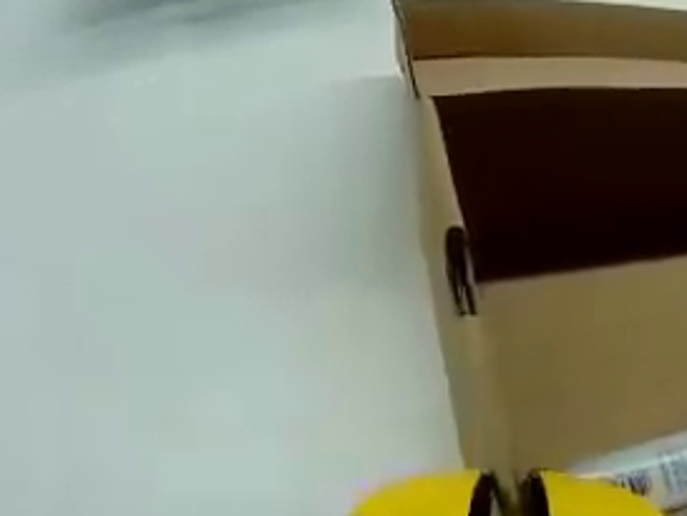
Along the camera's viewing axis, the point at x=590, y=207 is 227mm out.
Between the point at x=637, y=21 and the point at x=315, y=368, the lens is nearest to the point at x=315, y=368.
Of the point at x=396, y=149 and the point at x=647, y=383, the lower depth value goes to the point at x=647, y=383.
The estimated depth of the point at x=605, y=451 from the camera is 182mm.
In the real scene, the point at x=605, y=451 and the point at x=396, y=149 are separated by 199mm, point to point.
From the viewpoint of this photo, the point at x=81, y=434 is 226mm away.
